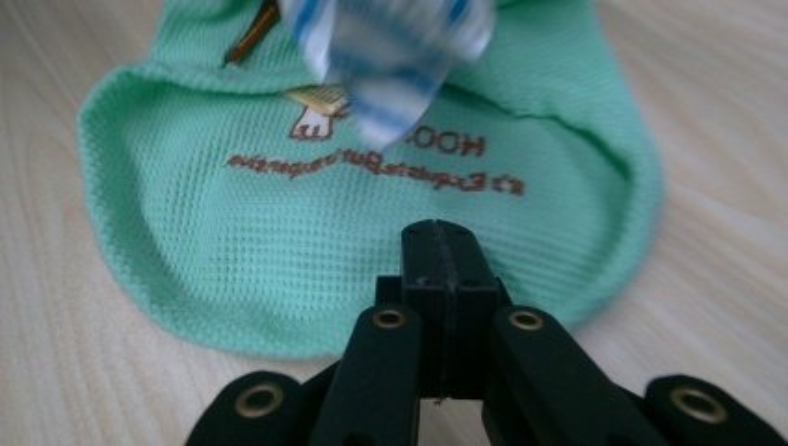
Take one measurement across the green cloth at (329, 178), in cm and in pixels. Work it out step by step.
Physical size ≈ 18.5 cm
Edges: (84, 178), (658, 178)
Apparent size = 658 - 84 = 574 px
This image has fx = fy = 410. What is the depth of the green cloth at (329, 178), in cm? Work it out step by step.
Depth = focal length · physical size / apparent size = 410 · 18.5 / 574 = 13.2 cm
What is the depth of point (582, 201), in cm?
12.4
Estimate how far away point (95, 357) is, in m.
0.115
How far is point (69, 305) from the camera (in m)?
0.123
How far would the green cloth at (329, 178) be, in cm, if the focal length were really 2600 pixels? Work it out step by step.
Depth = focal length · physical size / apparent size = 2600 · 18.5 / 574 = 83.8 cm
